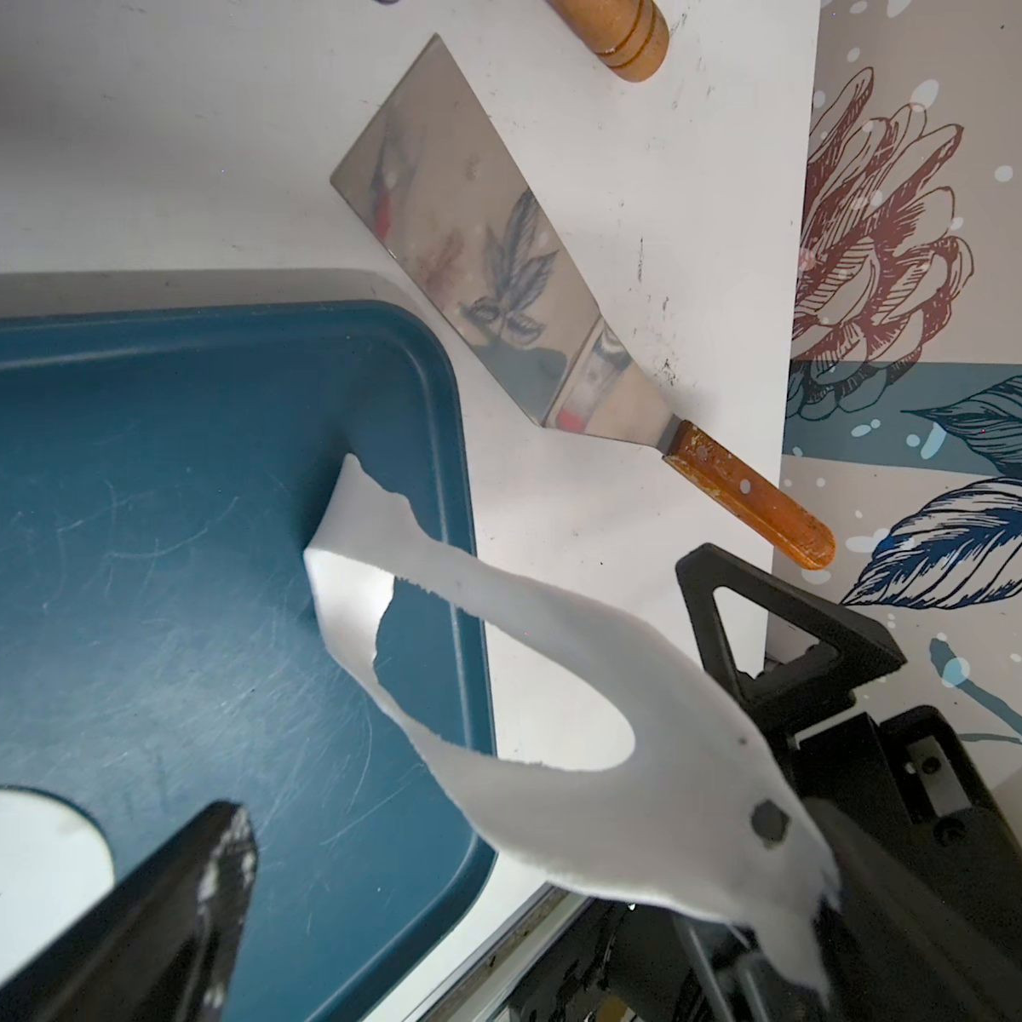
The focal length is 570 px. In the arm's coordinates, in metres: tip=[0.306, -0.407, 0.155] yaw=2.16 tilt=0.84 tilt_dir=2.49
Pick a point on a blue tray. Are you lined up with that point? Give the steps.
Blue tray: at (21, 508)
Where the gripper would land, going straight down: (227, 602)
Error right in the image: about -0.045 m
Error up in the image: about 0.036 m
Image right, in the arm's axes = (cos(yaw), sin(yaw)) = (cos(2.16), sin(2.16)) = (-0.556, 0.831)
Image up, in the arm's axes = (-sin(yaw), cos(yaw)) = (-0.831, -0.556)
Move = error right * image right + error up * image up = -0.045 * (-0.556, 0.831) + 0.036 * (-0.831, -0.556) = (-0.005, -0.057) m
Target = tip + move = (0.306, -0.407) + (-0.005, -0.057) = (0.301, -0.464) m
Length of the move = sqrt((-0.005)^2 + (-0.057)^2) = 0.057 m
Lined up (within 0.02 m)? 0.057 >= 0.02, so no
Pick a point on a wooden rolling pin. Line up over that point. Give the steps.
Wooden rolling pin: at (623, 33)
Where the gripper would land, going straight down: (227, 602)
Error right in the image: about 0.174 m
Error up in the image: about 0.198 m
Image right, in the arm's axes = (cos(yaw), sin(yaw)) = (cos(2.16), sin(2.16)) = (-0.556, 0.831)
Image up, in the arm's axes = (-sin(yaw), cos(yaw)) = (-0.831, -0.556)
Move = error right * image right + error up * image up = 0.174 * (-0.556, 0.831) + 0.198 * (-0.831, -0.556) = (-0.261, 0.035) m
Target = tip + move = (0.306, -0.407) + (-0.261, 0.035) = (0.045, -0.372) m
Length of the move = sqrt((-0.261)^2 + 0.035^2) = 0.263 m
Lined up before the move (within 0.02 m)? 0.263 >= 0.02, so no
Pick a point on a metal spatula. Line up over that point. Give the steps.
Metal spatula: at (430, 179)
Where the gripper would land, going straight down: (227, 602)
Error right in the image: about 0.089 m
Error up in the image: about 0.134 m
Image right, in the arm's axes = (cos(yaw), sin(yaw)) = (cos(2.16), sin(2.16)) = (-0.556, 0.831)
Image up, in the arm's axes = (-sin(yaw), cos(yaw)) = (-0.831, -0.556)
Move = error right * image right + error up * image up = 0.089 * (-0.556, 0.831) + 0.134 * (-0.831, -0.556) = (-0.161, -0.001) m
Target = tip + move = (0.306, -0.407) + (-0.161, -0.001) = (0.145, -0.408) m
Length of the move = sqrt((-0.161)^2 + (-0.001)^2) = 0.161 m
Lined up before the move (within 0.02 m)? 0.161 >= 0.02, so no
